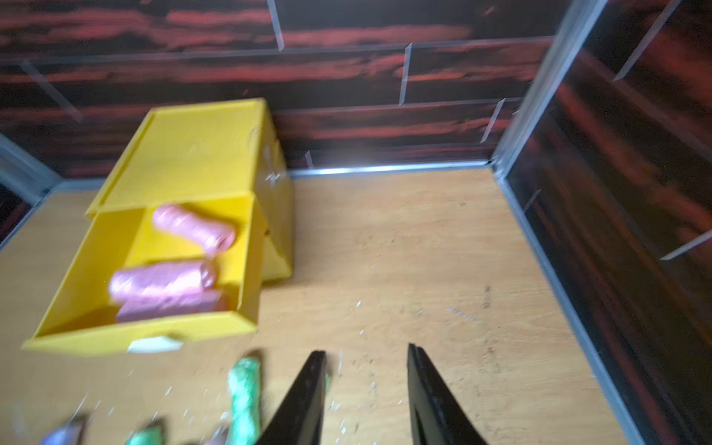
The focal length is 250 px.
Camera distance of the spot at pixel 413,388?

The depth is 3.3 in.

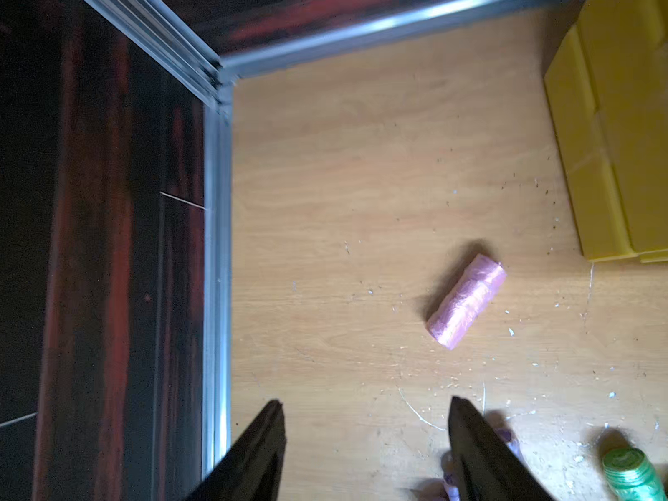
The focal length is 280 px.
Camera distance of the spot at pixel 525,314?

The depth is 11.4 in.

